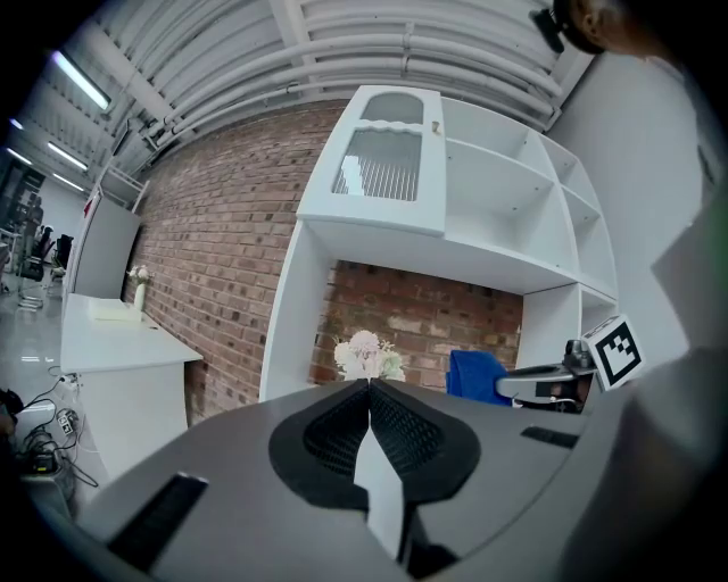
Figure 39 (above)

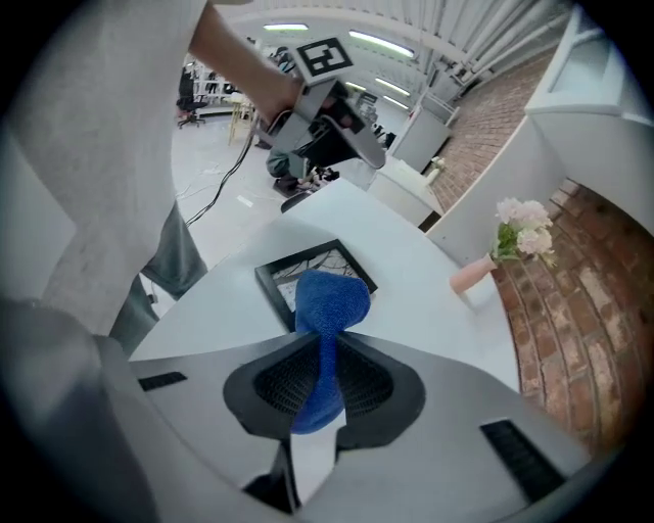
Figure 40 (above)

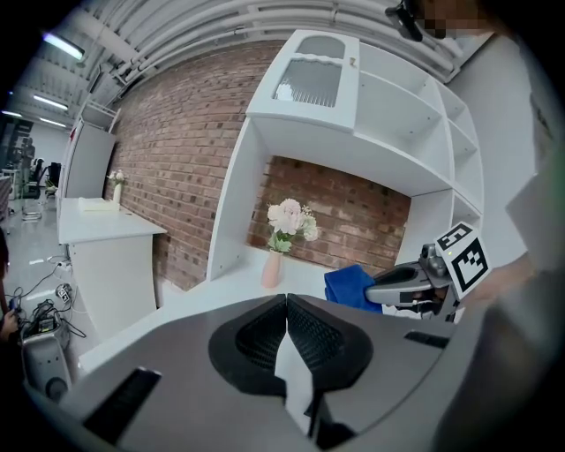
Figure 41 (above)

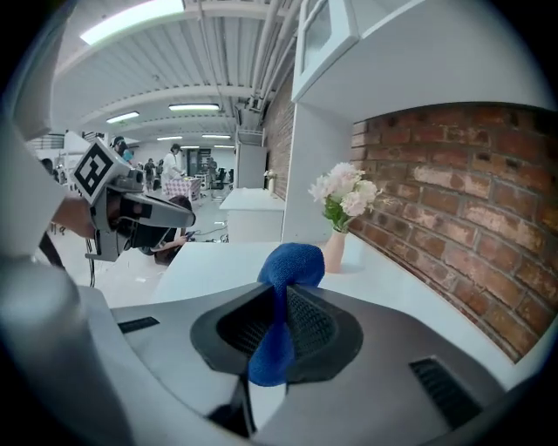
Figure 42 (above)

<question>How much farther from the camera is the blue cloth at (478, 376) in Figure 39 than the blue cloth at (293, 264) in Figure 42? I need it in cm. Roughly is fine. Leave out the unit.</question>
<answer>9</answer>
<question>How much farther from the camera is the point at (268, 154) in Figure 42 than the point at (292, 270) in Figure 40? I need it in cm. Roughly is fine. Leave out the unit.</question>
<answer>214</answer>
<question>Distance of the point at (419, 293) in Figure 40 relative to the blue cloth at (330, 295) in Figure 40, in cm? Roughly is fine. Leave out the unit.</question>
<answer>26</answer>
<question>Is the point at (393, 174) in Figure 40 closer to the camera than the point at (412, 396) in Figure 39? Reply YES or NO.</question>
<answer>NO</answer>
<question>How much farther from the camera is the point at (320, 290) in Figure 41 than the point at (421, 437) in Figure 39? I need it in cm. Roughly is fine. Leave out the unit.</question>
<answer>44</answer>
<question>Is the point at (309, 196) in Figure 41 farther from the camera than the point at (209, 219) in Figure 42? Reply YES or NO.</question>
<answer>NO</answer>
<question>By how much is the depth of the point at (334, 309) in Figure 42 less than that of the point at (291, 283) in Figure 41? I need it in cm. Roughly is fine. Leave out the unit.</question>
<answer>44</answer>
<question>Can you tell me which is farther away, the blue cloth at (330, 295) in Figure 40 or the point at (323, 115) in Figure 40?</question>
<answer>point at (323, 115) in Figure 40</answer>
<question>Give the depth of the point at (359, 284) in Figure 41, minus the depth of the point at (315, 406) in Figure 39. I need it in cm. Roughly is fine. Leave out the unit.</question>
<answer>13</answer>
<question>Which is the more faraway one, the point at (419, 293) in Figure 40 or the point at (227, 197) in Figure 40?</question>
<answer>point at (227, 197) in Figure 40</answer>
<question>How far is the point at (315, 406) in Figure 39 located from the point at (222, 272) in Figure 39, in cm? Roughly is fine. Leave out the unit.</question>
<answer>91</answer>
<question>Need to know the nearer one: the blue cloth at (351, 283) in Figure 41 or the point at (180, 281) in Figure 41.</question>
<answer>blue cloth at (351, 283) in Figure 41</answer>
